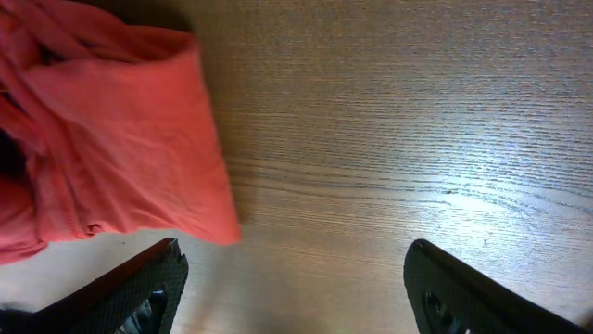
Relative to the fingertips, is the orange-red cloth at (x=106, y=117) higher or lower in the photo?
The orange-red cloth at (x=106, y=117) is higher in the photo.

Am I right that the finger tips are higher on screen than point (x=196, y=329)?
Yes.

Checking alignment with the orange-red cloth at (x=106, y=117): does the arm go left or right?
It's left for the orange-red cloth at (x=106, y=117).

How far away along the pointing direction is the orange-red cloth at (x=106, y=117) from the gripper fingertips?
Something like 100 mm.

